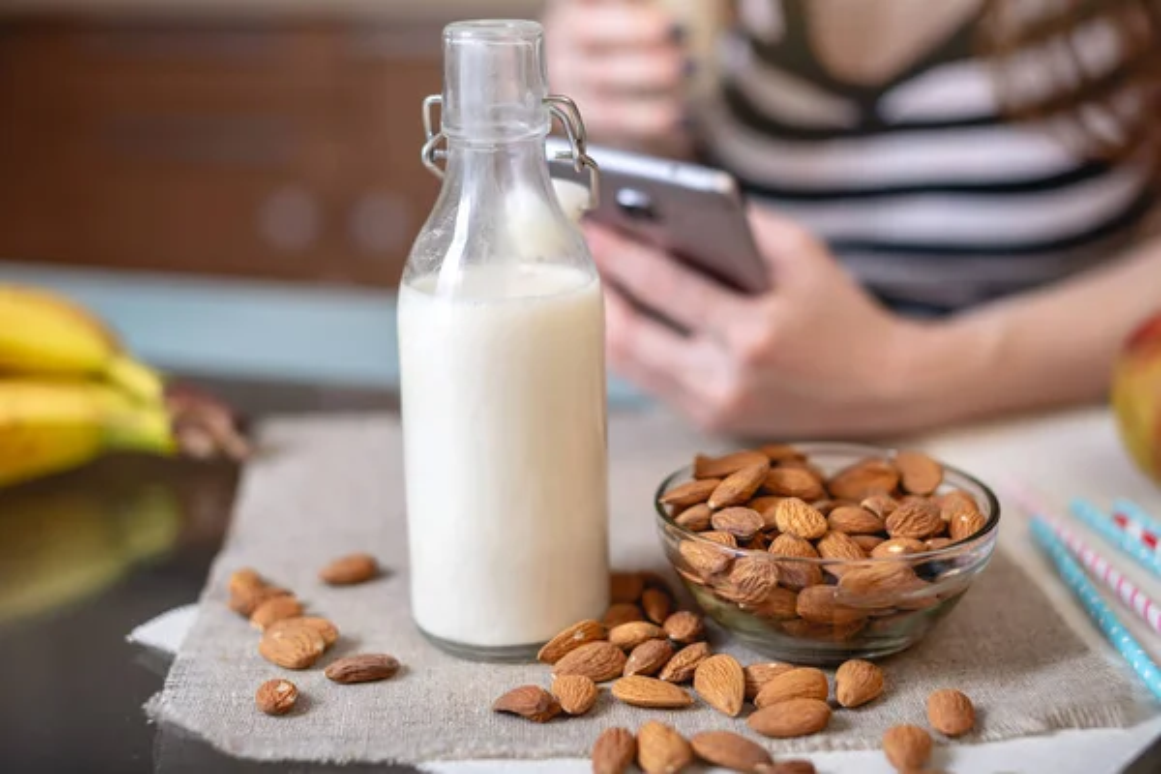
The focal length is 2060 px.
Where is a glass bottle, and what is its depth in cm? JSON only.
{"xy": [504, 370], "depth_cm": 65.8}
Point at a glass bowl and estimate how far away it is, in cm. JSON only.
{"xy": [833, 583], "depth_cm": 63.7}
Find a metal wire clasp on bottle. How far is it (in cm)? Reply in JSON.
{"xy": [554, 109], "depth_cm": 67.3}
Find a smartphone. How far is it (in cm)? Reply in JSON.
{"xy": [674, 211], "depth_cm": 78.9}
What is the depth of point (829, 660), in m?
0.67
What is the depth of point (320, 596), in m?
0.74
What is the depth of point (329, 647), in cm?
69.3
